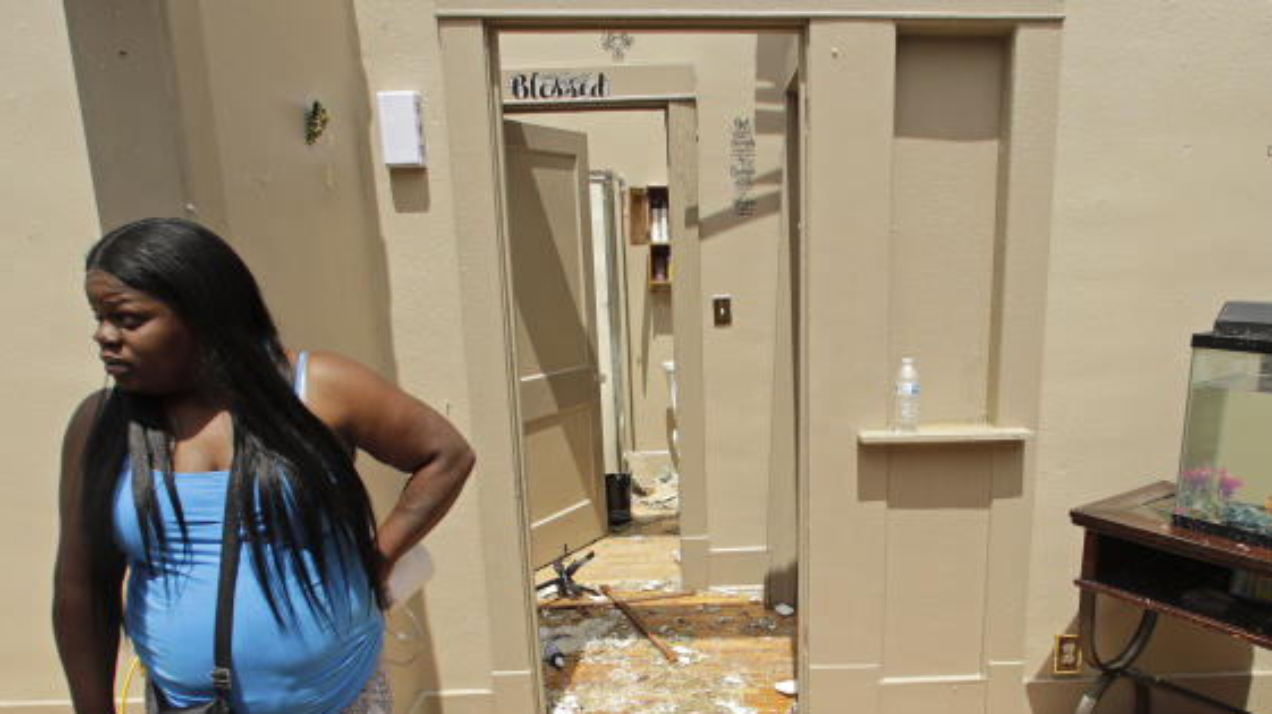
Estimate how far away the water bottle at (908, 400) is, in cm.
300.8
